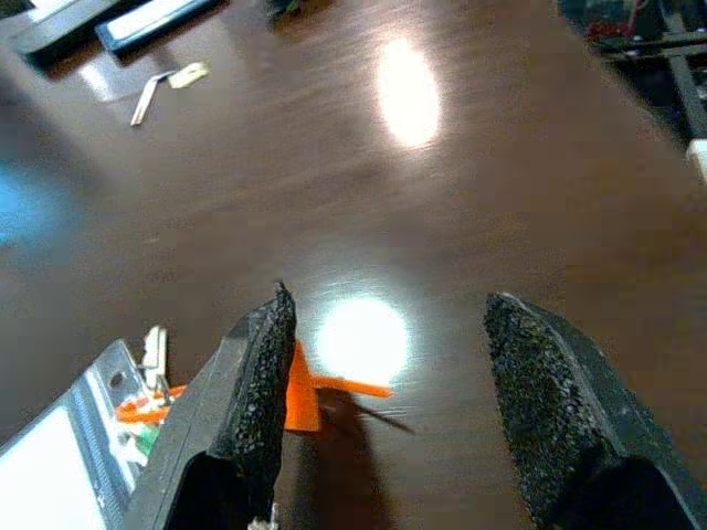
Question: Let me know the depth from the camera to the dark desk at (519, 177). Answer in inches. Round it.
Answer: Close to 6in.

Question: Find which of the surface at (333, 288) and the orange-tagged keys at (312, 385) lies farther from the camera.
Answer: That would be the surface at (333, 288).

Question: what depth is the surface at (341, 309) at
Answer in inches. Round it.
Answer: About 6in from the camera.

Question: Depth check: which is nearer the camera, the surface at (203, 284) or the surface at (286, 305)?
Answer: The surface at (286, 305) sits closer.

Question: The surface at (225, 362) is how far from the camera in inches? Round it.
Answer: Close to 3in.

